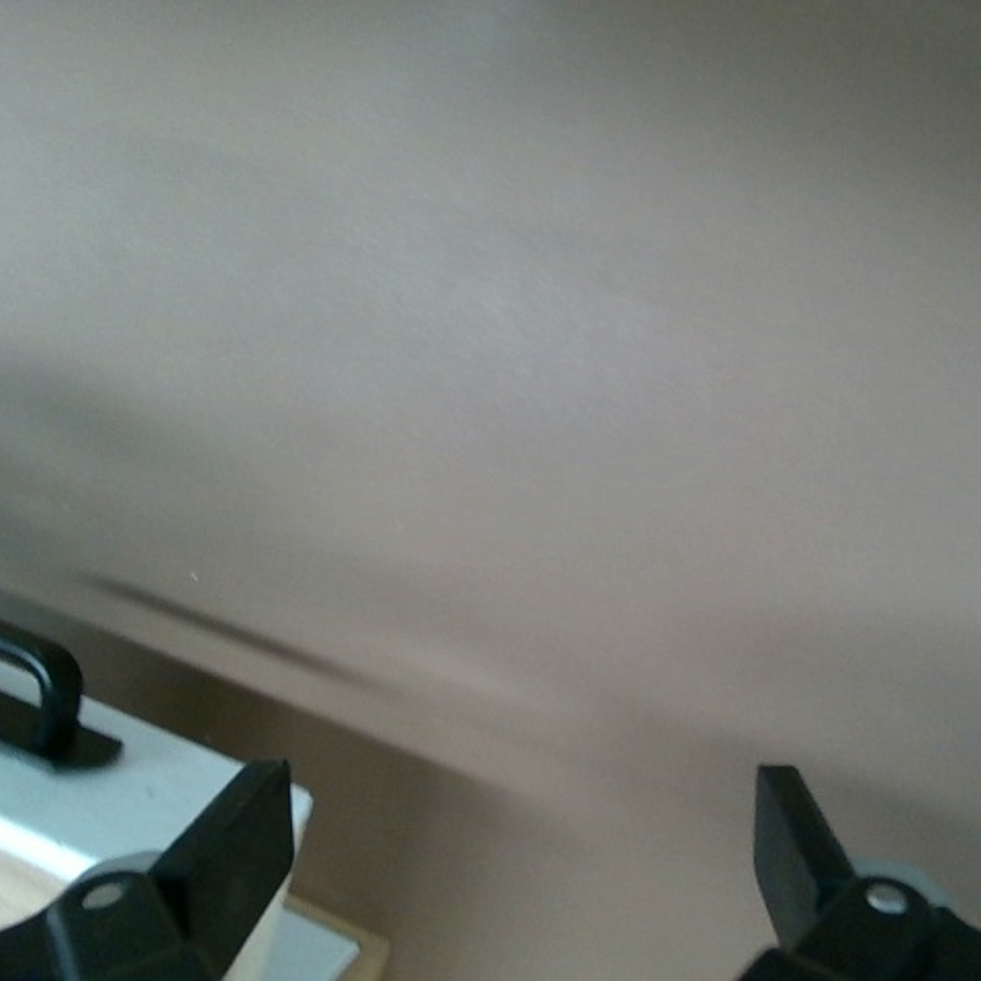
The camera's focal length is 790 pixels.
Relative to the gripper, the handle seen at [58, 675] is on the left.
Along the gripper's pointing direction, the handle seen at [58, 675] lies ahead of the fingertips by 106 millimetres.
